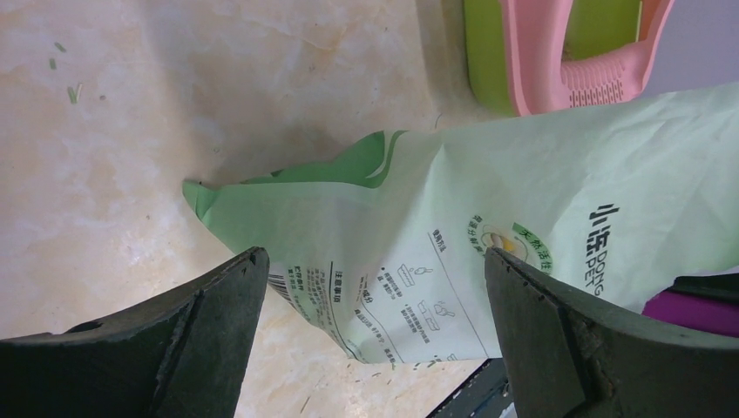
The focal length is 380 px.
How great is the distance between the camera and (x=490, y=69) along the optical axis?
37.9cm

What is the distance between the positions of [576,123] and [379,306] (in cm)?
14.2

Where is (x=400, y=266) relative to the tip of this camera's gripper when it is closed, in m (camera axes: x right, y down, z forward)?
(0.014, 0.013, 0.060)

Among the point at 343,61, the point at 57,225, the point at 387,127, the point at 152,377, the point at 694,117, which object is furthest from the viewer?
the point at 387,127

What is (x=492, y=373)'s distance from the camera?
0.561 metres

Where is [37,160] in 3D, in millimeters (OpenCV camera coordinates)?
(-192, -27, 211)

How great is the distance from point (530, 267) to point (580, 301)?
0.097 ft

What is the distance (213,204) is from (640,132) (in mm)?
249

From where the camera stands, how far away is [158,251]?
25.8 centimetres

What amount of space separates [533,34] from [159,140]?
1.008 feet

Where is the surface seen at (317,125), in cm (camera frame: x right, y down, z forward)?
(-4.9, -7.0, 31.7)

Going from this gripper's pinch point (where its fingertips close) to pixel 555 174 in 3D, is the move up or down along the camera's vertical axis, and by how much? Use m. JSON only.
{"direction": "up", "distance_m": 0.035}

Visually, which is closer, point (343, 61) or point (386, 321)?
point (386, 321)

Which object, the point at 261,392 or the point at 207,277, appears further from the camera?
the point at 261,392

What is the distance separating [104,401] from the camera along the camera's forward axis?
62mm

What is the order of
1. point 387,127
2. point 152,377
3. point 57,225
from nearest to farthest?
1. point 152,377
2. point 57,225
3. point 387,127

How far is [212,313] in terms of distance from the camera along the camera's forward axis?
3.90 inches

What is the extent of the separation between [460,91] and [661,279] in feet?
0.924

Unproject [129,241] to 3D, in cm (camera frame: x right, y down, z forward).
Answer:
(-16.2, 2.2, 24.6)

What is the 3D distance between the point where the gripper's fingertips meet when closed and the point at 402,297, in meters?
0.078

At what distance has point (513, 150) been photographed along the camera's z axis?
0.183m

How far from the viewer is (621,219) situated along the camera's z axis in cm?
18.1

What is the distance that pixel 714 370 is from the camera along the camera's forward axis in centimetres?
4.8

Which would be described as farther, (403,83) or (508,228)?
(403,83)

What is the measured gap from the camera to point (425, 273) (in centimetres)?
21.2

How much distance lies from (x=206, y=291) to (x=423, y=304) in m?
0.148

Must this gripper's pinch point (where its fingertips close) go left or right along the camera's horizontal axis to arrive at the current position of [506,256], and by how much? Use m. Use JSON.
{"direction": "right", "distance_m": 0.046}
